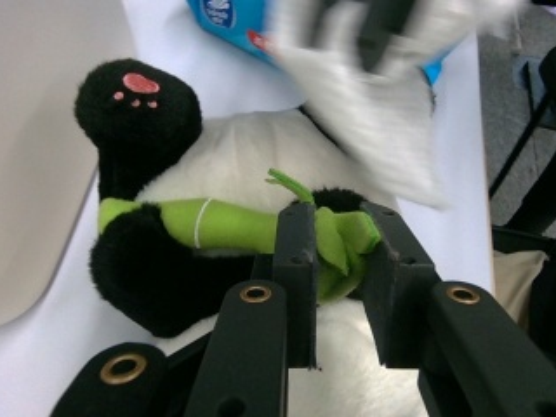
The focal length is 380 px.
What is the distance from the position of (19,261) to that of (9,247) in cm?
1.3

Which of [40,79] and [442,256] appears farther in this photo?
[442,256]

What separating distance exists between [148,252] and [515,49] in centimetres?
164.7

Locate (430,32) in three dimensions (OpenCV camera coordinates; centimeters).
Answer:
(4.6, -5.3, 11.0)

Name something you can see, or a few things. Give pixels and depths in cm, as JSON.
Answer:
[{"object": "green bamboo stalk", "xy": [233, 225], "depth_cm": 11.8}]

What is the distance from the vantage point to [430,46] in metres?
0.113

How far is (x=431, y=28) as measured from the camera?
109 millimetres

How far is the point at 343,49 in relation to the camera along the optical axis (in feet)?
0.365

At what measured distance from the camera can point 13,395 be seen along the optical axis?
21.1 cm

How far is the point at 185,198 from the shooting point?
136mm

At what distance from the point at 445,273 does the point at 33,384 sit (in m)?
0.256

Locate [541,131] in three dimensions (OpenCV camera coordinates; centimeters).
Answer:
(85.8, -25.2, 116.7)

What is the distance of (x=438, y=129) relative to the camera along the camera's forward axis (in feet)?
0.996

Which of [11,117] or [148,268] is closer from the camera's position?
[148,268]

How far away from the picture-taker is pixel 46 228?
8.63 inches

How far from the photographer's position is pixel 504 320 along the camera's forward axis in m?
0.061

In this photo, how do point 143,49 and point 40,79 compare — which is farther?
point 143,49

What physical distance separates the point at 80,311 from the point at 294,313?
203 millimetres
